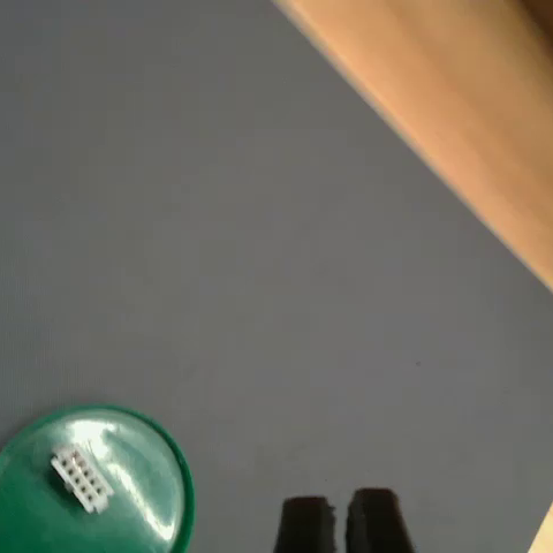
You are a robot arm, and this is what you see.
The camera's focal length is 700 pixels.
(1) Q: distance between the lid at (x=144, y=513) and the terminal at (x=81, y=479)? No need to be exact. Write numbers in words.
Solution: Three centimetres.
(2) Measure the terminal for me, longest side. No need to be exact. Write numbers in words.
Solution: Three centimetres.
